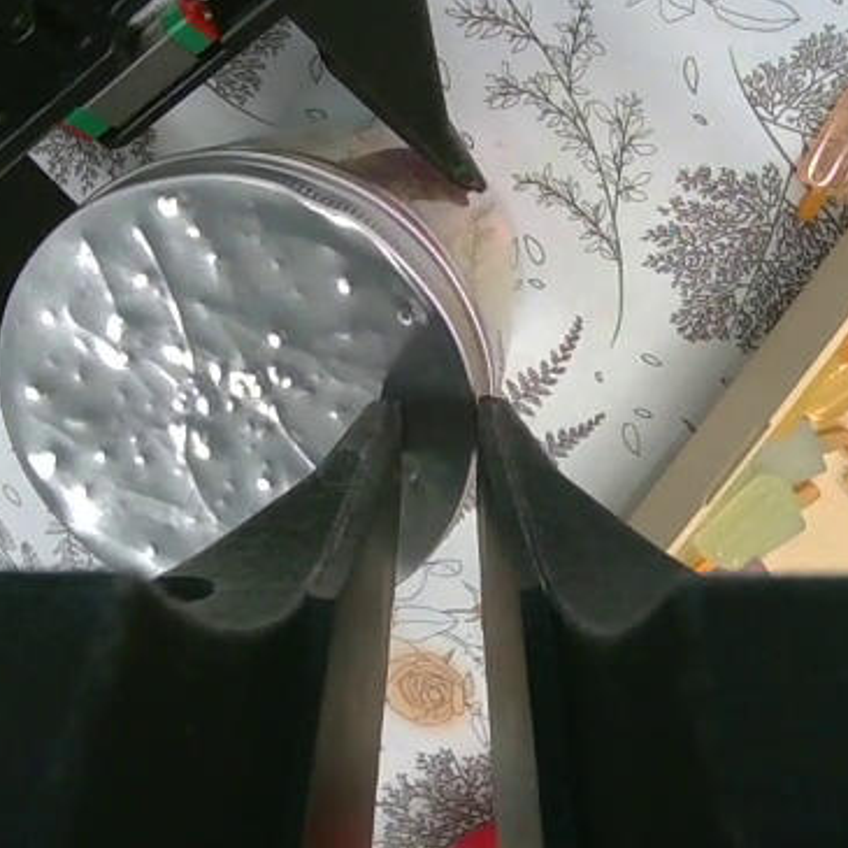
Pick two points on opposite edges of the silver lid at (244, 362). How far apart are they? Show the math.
True size: about 8.4 cm
Opposite edges: (1, 362), (486, 362)
Apparent size = 486 - 1 = 485 px
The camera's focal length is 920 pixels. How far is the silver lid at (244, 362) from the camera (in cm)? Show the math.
Distance from the camera = focal length * true size / apparent size = 920 * 8.4 / 485 = 15.9 cm
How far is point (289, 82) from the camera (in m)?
0.241
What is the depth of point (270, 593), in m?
0.072
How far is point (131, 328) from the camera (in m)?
0.153
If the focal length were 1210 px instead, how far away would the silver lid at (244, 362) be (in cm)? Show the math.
Distance from the camera = focal length * true size / apparent size = 1210 * 8.4 / 485 = 21.0 cm
